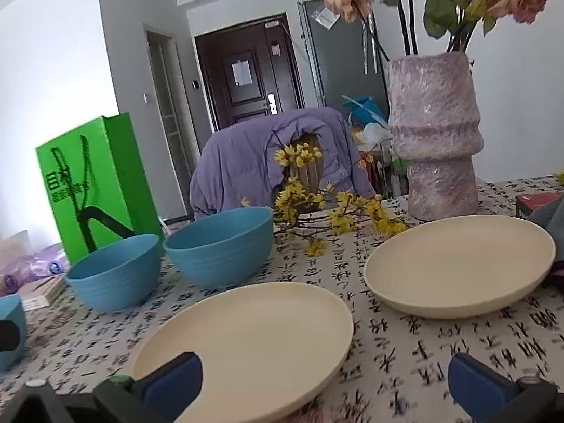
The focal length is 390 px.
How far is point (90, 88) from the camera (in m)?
2.31
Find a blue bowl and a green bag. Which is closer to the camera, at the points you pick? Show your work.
Blue bowl: at (220, 249), depth ≈ 42.5 cm
Green bag: at (91, 167), depth ≈ 53.8 cm
Compare the depths: 42.5 < 53.8
Closer: blue bowl
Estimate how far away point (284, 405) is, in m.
0.24
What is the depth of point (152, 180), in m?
2.96
